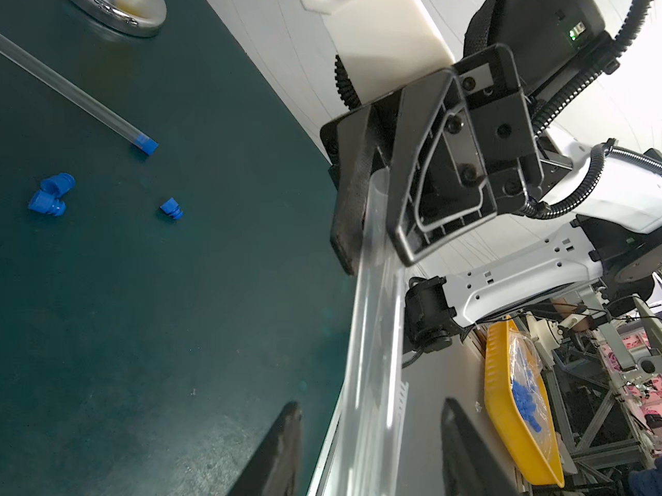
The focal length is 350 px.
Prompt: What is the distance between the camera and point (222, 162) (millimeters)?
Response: ~505 millimeters

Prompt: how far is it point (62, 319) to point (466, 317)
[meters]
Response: ~0.440 meters

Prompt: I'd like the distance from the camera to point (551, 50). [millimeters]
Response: ~177 millimeters

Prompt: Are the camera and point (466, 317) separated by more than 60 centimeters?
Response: Nope

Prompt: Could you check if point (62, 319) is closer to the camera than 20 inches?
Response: Yep

